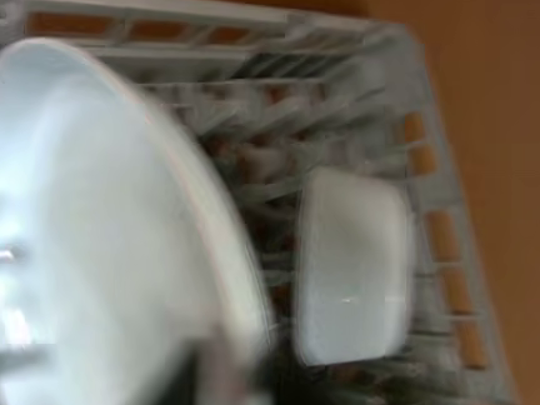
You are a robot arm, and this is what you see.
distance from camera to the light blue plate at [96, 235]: 14cm
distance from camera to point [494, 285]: 46cm
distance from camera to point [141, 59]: 25cm
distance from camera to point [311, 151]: 37cm
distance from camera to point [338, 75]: 41cm
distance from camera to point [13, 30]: 19cm
